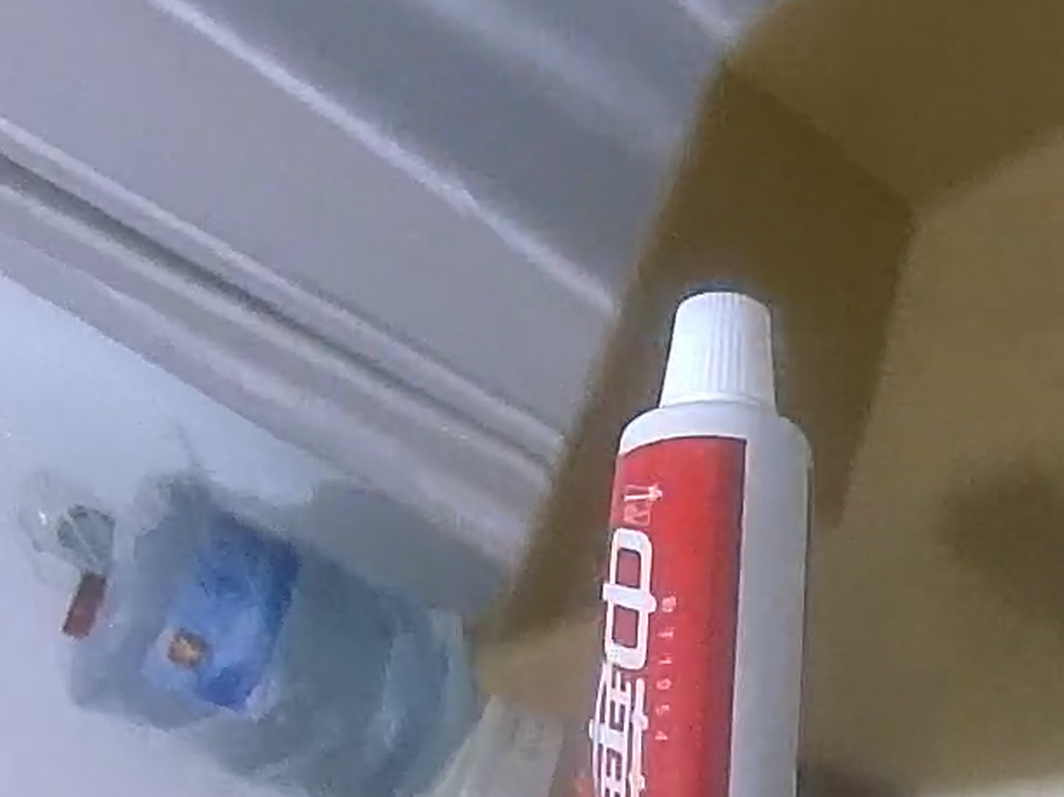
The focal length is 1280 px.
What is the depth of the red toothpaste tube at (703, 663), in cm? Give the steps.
Real size ≈ 2.1 cm
Endpoints: (603, 658), (800, 668)
Apparent size = √((800 − 603)² + (668 − 658)²) = 197 px
Depth = focal length × real size ÷ apparent size = 1280 × 2.1 ÷ 197 = 13.6 cm
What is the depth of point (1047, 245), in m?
0.440
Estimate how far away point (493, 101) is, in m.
0.686
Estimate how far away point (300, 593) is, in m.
1.282
